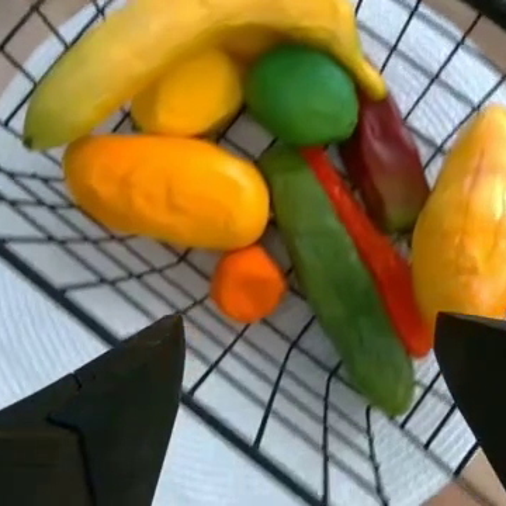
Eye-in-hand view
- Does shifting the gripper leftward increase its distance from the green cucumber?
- Yes
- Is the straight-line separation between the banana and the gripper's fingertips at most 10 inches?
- Yes
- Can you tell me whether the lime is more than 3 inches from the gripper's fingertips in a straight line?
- Yes
